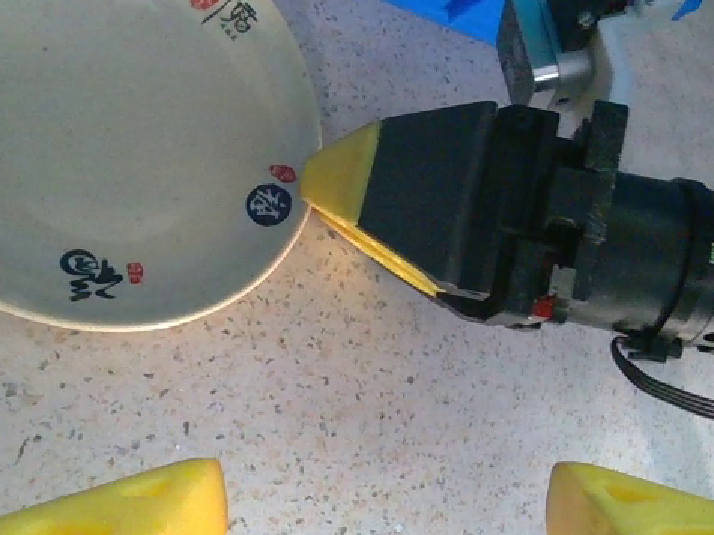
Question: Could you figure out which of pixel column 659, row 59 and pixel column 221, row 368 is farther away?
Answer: Pixel column 659, row 59

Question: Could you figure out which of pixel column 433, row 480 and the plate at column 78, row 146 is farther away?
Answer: Pixel column 433, row 480

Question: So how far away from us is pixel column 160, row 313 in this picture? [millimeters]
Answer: ~182 millimetres

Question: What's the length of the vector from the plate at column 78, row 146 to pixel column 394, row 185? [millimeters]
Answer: ~102 millimetres

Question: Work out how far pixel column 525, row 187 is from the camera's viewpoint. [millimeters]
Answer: ~183 millimetres

